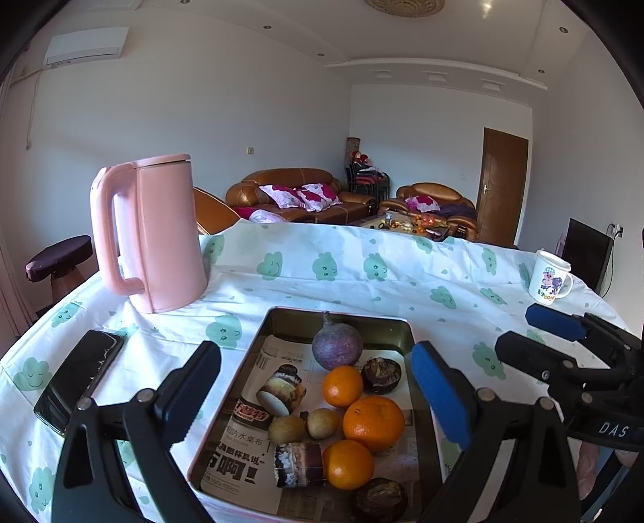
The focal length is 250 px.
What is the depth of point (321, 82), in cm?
319.0
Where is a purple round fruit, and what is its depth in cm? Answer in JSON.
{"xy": [336, 345], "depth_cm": 21.5}
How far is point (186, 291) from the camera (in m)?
0.326
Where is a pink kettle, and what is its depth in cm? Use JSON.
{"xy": [151, 193], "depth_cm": 24.7}
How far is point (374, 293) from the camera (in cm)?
38.3
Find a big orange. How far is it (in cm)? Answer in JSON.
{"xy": [374, 422], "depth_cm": 14.7}
